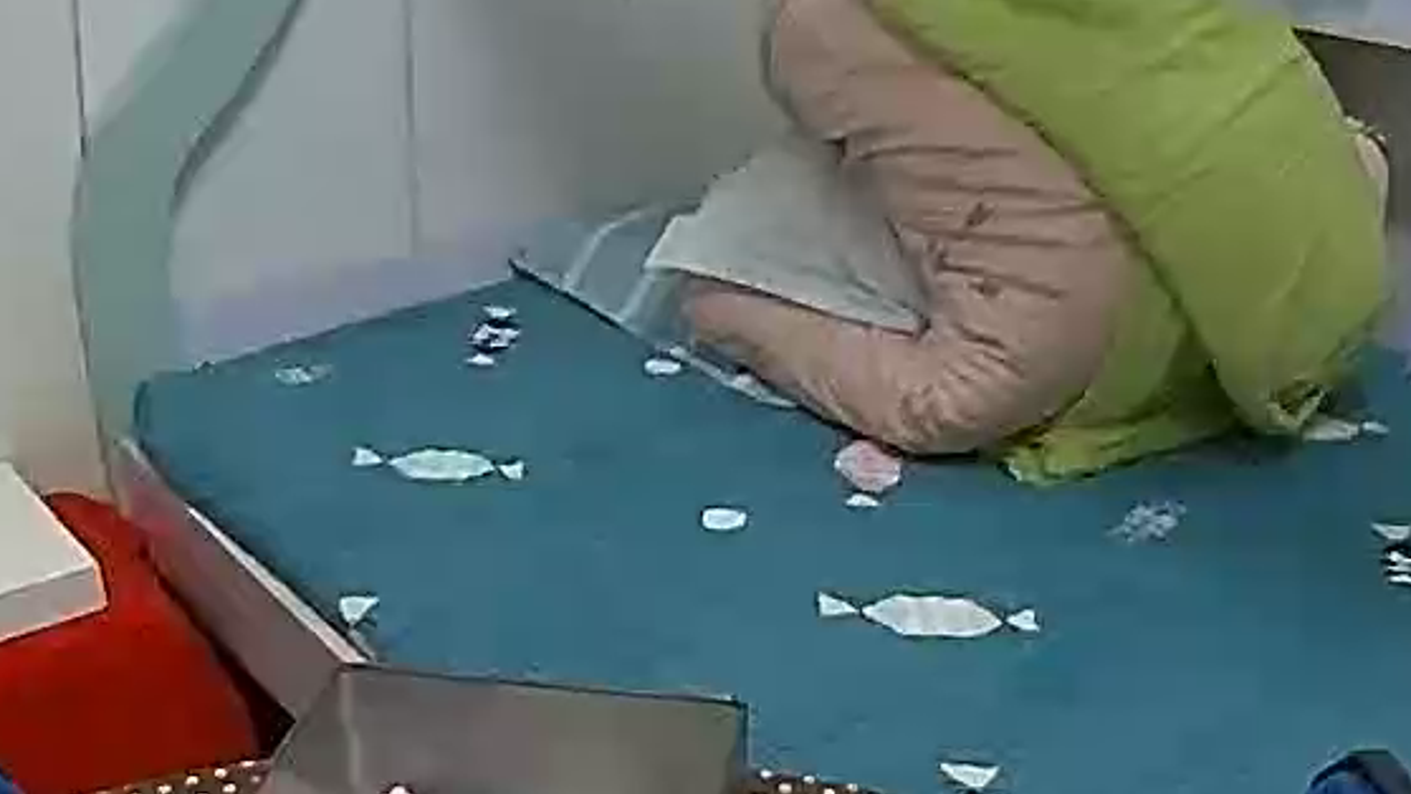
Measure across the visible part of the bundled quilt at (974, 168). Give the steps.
True size ≈ 67.5 cm
Opposite edges: (766, 42), (1333, 385)
Apparent size = √((1333 - 766)² + (385 - 42)²) = 663 px
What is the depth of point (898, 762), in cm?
103.9
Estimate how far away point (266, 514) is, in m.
1.417
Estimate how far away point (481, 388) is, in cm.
166.8
